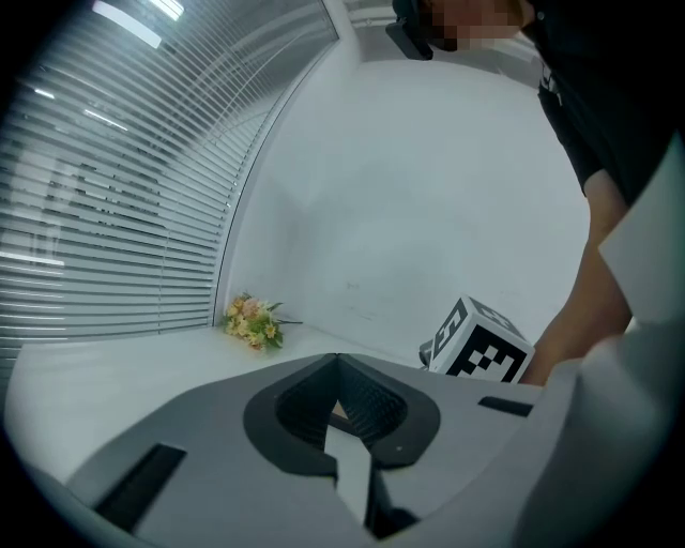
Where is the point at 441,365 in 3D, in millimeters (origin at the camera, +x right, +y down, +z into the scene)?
(70, 64, 94)

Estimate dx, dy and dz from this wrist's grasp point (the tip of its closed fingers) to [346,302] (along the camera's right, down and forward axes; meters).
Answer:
(0.008, 0.053, 0.497)

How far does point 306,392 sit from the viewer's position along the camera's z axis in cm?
7.0

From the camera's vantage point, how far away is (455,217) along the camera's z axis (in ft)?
1.641

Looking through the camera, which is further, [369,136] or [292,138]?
[369,136]

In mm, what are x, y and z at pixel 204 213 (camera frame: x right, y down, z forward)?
(-364, -162, 339)

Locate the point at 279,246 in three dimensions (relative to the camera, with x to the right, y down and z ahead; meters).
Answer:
(-0.256, -0.115, 0.637)

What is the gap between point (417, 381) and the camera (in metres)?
0.065

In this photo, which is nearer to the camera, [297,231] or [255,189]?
[255,189]

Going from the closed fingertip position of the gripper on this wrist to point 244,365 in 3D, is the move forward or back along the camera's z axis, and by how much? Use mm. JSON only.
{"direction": "forward", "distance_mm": 178}

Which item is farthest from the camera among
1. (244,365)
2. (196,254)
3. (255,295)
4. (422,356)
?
(255,295)

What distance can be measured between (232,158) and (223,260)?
0.304 metres

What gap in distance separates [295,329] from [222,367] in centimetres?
32.4

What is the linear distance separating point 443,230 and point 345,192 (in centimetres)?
41.9

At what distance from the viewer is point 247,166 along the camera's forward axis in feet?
1.334

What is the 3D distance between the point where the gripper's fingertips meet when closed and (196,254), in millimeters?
467

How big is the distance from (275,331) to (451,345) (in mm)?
401

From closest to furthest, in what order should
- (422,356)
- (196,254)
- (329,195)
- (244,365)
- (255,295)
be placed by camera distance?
(422,356), (244,365), (196,254), (255,295), (329,195)

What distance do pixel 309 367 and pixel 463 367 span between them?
0.343ft

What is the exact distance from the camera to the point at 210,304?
39.5 cm

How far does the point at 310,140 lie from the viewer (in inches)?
24.95

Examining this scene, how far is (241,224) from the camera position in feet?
1.453

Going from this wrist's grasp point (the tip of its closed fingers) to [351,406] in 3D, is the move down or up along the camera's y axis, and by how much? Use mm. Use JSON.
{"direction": "down", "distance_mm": 29}

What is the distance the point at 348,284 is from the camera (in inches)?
23.96

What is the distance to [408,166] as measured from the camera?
56.2 centimetres

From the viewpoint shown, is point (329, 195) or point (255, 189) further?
point (329, 195)

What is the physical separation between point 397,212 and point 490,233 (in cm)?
35.9
